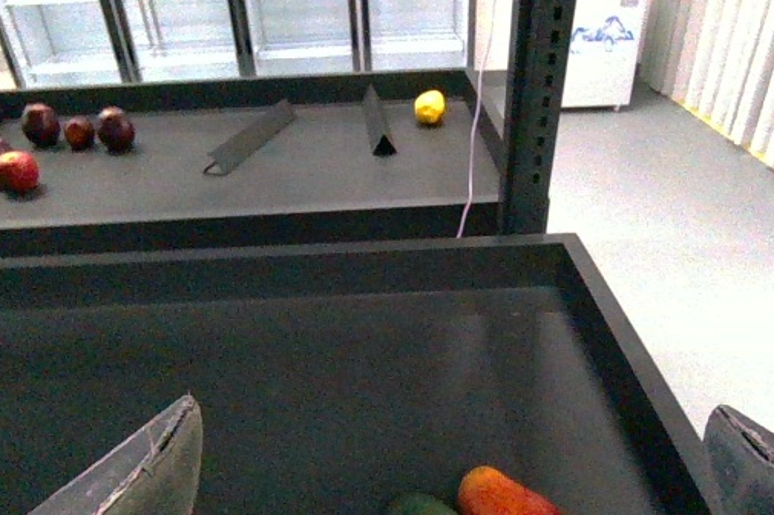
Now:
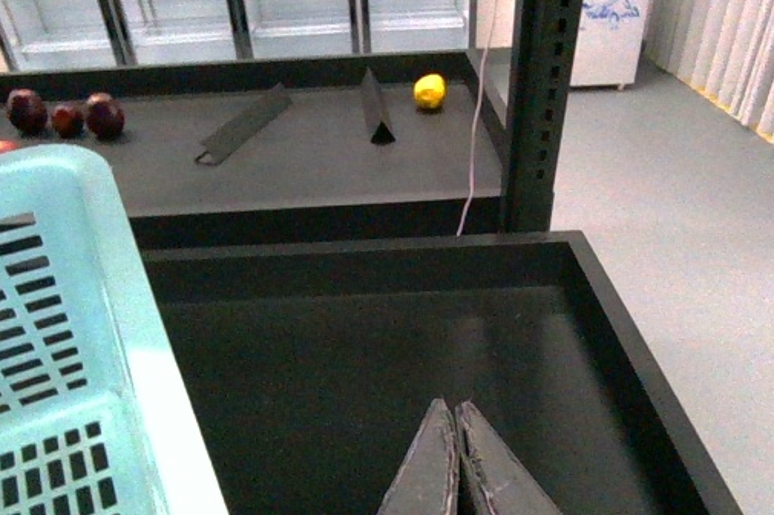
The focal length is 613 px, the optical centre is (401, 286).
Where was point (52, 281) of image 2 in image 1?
moved
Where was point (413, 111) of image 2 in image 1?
[413, 125]
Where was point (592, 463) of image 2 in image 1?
[586, 447]
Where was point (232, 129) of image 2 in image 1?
[238, 142]
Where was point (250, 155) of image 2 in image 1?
[256, 166]
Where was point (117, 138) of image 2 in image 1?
[127, 150]
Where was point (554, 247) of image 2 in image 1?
[549, 248]
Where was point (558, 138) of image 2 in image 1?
[553, 144]
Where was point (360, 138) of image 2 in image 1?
[363, 150]
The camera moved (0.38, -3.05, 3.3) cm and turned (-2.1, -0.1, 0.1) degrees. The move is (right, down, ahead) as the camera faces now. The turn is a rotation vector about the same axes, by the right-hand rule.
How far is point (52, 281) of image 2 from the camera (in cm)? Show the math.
Same point in image 1: it moved, so can't triangulate
Depth ≈ 38.2 cm
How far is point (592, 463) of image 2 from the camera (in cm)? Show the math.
Same point in image 1: (586, 447)
Lens distortion: small
Without the rotation = (586, 447) rotated by (2.1, 0.1, -0.1) degrees = (586, 423)
Parallax in y = 423 - 463 = -40 px
Pixels from centre = 423 - 286 = 137 px
Depth = (focal length · move down - pixels from centre · move ahead) / parallax = (613 · (-3.05) - 137 · 3.3) / (-40) = (-1869.65 - 452.1) / (-40) = -2321.75 / (-40) = 58.0 cm
